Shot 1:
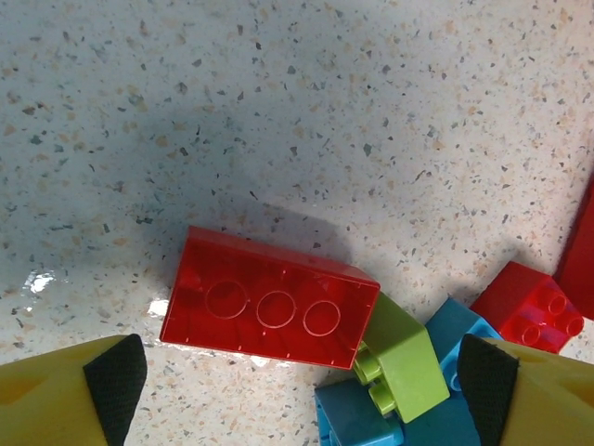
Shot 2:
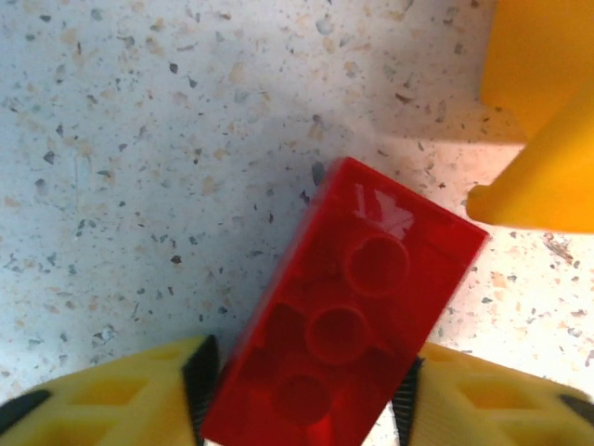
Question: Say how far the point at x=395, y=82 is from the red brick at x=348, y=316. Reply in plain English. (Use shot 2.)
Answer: Around 55 mm.

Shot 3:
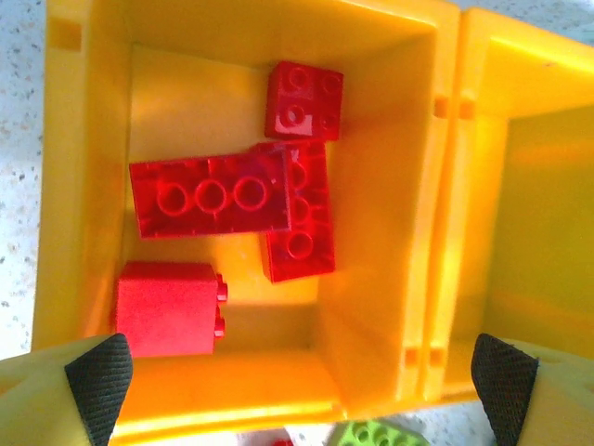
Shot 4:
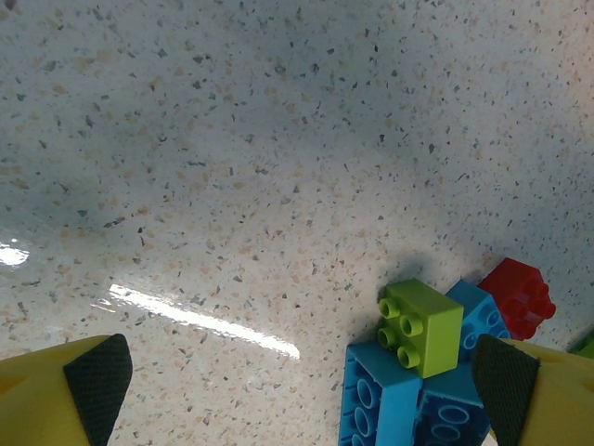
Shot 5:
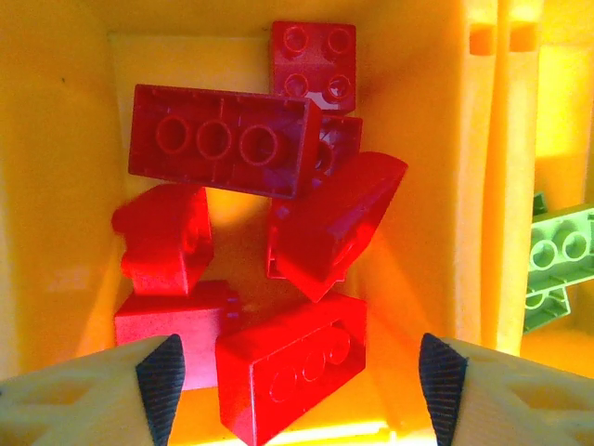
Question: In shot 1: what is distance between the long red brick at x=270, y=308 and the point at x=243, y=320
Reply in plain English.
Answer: Approximately 9 mm.

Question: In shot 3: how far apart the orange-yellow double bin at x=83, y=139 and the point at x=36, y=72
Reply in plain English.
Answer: I get 89 mm.

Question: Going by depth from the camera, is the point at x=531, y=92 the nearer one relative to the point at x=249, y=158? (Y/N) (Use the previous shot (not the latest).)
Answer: N.

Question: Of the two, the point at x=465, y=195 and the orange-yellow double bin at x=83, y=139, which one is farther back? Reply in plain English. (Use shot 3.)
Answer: The more distant is the point at x=465, y=195.

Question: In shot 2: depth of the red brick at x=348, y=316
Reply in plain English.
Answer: Around 74 mm.

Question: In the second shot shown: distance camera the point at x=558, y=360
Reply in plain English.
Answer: Maybe 98 mm.

